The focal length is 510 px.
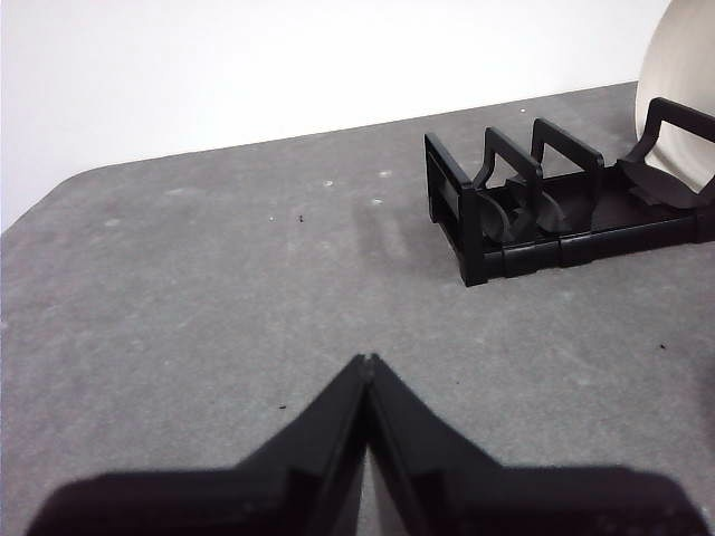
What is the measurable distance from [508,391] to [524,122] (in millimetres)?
471

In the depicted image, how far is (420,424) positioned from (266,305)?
30.3 centimetres

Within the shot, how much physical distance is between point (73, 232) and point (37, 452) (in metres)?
0.325

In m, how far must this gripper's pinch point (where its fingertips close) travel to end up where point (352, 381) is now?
0.013

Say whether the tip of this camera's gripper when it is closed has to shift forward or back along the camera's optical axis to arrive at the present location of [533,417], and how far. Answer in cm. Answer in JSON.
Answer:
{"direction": "forward", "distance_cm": 14.0}

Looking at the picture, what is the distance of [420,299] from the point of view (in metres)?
0.363

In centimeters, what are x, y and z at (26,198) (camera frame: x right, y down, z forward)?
(-50.9, -10.6, 76.3)

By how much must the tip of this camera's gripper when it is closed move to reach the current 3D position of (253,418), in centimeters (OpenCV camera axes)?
(-6.5, 5.5, 16.6)

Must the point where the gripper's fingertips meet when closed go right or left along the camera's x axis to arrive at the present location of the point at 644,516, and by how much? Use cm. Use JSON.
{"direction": "right", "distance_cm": 2.7}

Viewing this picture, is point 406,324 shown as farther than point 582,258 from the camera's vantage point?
No

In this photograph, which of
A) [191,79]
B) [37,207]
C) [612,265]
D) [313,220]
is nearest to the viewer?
[612,265]

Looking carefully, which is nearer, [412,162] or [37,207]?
[412,162]

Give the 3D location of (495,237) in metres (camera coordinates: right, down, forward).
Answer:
(0.097, -0.024, 0.381)

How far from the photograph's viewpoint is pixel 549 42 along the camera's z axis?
2.321 ft

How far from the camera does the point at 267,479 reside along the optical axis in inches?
2.21

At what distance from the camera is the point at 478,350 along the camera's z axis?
0.311m

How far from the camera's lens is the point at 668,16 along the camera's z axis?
430 millimetres

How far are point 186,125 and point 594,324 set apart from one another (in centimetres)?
62.0

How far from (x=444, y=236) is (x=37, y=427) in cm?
32.0

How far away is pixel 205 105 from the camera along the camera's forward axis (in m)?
0.714

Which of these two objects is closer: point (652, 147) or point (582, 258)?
point (582, 258)

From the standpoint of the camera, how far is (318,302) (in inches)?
14.85

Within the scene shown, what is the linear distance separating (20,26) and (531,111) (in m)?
0.673

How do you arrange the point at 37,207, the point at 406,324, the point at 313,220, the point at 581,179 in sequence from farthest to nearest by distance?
the point at 37,207, the point at 313,220, the point at 581,179, the point at 406,324

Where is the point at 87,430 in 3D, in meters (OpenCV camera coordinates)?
(-0.163, 0.095, 0.299)

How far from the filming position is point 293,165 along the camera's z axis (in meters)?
0.637

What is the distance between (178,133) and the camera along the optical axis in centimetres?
73.1
